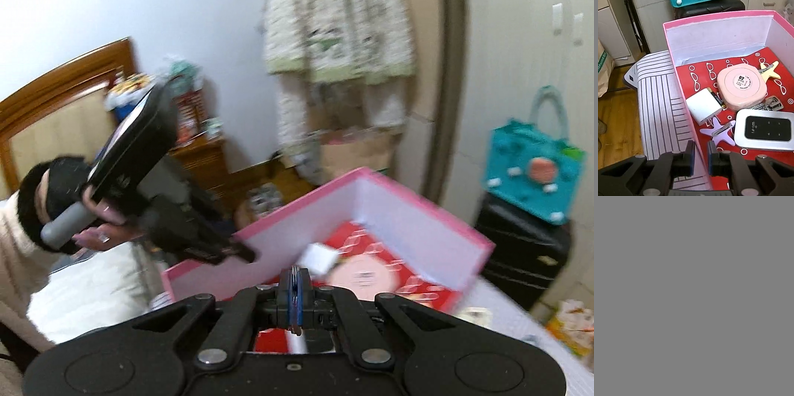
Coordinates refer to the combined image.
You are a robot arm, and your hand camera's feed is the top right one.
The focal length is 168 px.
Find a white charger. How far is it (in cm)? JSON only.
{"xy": [704, 105], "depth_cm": 25.1}
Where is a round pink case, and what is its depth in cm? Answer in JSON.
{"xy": [742, 83], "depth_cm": 25.8}
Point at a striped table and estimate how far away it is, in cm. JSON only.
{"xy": [654, 106], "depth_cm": 28.2}
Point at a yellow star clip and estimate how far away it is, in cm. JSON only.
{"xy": [769, 70], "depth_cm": 27.7}
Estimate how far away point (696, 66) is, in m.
0.302
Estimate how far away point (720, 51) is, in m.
0.304
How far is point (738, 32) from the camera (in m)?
0.282
